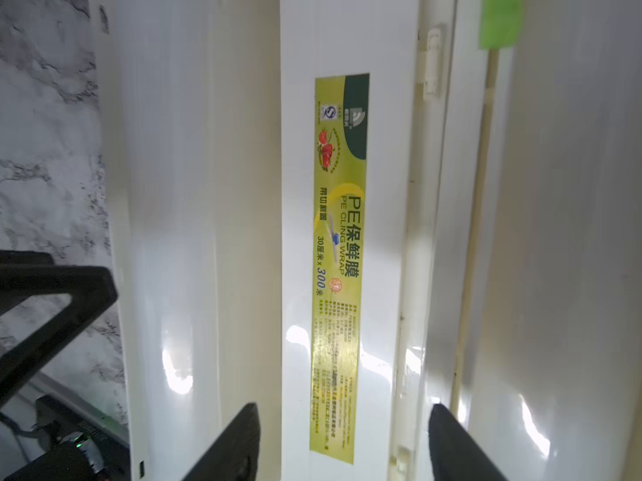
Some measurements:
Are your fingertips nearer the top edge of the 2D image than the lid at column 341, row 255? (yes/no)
no
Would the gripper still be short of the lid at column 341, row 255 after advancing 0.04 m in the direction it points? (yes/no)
yes
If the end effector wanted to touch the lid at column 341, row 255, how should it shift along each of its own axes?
0.004 m to the left, 0.032 m up and 0.052 m forward
